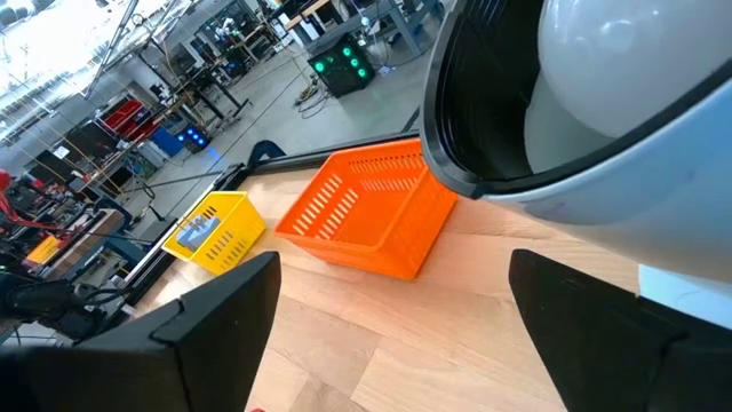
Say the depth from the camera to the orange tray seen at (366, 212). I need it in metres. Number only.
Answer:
0.38
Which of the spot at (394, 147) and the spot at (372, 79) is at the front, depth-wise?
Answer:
spot at (394, 147)
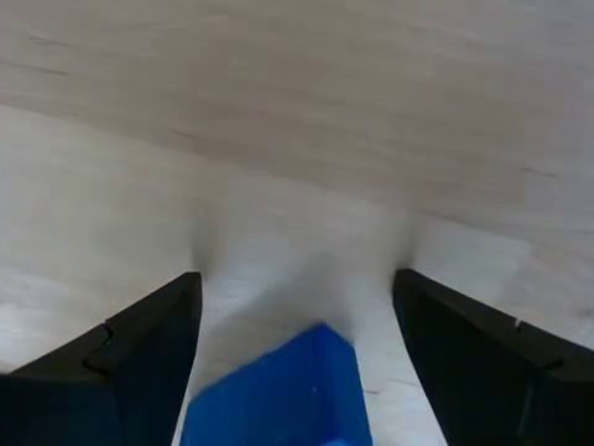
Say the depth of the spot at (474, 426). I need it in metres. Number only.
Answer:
0.08
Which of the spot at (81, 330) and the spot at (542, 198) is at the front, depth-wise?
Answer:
spot at (542, 198)
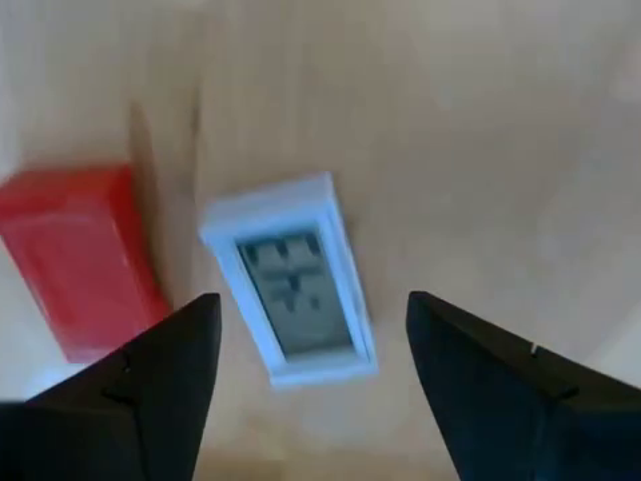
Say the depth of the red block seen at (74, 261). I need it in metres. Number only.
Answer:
0.11
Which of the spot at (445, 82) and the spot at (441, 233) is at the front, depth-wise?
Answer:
spot at (445, 82)
